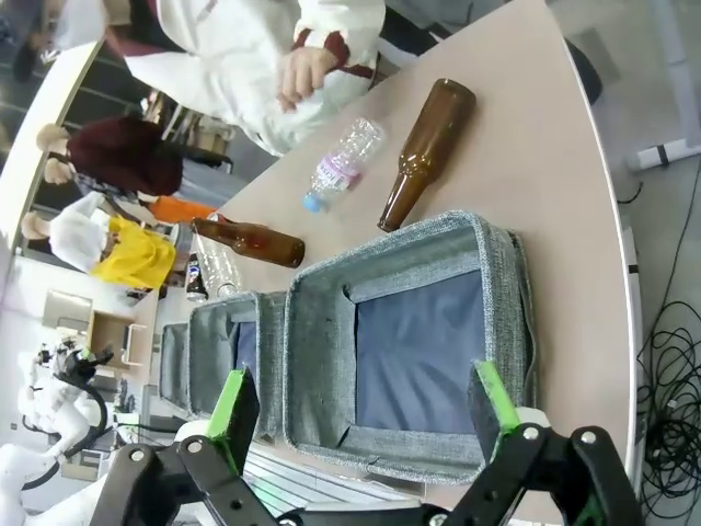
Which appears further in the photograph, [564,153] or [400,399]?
[400,399]

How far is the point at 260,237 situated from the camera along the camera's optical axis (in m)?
0.621

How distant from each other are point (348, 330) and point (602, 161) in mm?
366

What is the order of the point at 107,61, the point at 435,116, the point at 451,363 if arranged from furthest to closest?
the point at 107,61 → the point at 435,116 → the point at 451,363

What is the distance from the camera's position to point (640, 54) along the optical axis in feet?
3.314

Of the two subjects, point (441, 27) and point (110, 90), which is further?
point (110, 90)

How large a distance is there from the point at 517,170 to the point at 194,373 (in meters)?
0.680

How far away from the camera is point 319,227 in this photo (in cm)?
64.4

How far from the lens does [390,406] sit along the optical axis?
0.438m

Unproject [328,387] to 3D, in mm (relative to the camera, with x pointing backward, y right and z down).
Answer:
(-510, -30, 153)

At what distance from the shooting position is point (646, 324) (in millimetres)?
928

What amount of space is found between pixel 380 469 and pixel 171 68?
773 mm

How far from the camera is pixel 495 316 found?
28.3 centimetres

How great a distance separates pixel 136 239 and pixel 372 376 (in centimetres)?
241.4

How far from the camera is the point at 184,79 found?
0.681m

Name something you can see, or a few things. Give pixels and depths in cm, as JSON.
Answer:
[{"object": "Can basket", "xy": [319, 330], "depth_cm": 52.4}]

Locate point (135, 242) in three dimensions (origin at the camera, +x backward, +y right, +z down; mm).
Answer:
(-2357, -1432, -193)

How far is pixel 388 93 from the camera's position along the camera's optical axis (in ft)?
1.897
